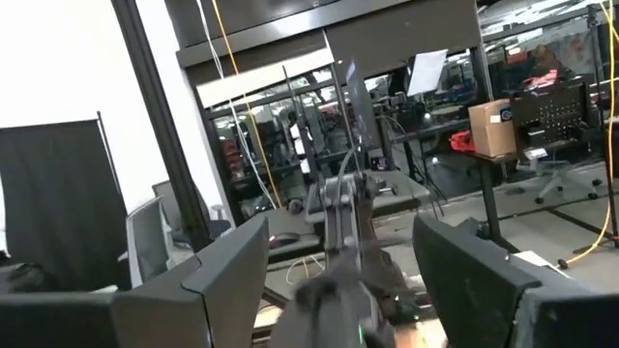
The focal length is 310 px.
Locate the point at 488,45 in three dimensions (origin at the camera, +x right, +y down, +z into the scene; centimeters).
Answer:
(193.1, -142.7, 346.7)

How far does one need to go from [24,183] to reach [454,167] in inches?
146.69

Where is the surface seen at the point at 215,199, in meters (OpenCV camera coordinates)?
(-1.183, 0.303, 3.693)

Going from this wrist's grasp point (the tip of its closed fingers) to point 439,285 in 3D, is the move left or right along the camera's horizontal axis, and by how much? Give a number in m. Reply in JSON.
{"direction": "right", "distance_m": 0.024}

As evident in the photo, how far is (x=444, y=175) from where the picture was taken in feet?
11.80

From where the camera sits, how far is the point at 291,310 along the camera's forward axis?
227 mm

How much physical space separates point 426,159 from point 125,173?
3021 mm

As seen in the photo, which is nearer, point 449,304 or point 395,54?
point 449,304

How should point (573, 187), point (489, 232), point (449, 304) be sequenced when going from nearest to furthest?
point (449, 304)
point (489, 232)
point (573, 187)

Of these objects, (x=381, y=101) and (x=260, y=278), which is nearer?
(x=260, y=278)

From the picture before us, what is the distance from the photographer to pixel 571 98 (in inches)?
78.23

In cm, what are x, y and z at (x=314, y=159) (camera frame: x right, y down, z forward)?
(-0.6, -10.9, 246.8)

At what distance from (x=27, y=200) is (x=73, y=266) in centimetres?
47.9

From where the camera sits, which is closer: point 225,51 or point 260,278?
point 260,278

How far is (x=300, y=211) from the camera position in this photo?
1527mm

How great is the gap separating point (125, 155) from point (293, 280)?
1756 millimetres

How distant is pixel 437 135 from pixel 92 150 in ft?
10.73

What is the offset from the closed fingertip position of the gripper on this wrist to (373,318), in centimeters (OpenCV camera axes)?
(4.2, 11.3, 17.6)

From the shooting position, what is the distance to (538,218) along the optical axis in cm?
277.6

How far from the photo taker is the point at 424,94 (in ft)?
11.47

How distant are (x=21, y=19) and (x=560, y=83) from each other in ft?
11.62

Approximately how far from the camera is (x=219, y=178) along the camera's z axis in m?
3.74

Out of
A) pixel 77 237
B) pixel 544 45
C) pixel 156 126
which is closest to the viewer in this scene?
pixel 156 126

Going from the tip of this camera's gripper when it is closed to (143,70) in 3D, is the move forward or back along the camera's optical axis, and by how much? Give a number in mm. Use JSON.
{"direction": "forward", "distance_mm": 512}

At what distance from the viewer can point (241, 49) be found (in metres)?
3.48

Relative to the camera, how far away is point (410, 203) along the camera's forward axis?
109.3cm

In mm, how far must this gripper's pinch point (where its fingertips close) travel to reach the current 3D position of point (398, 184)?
1180
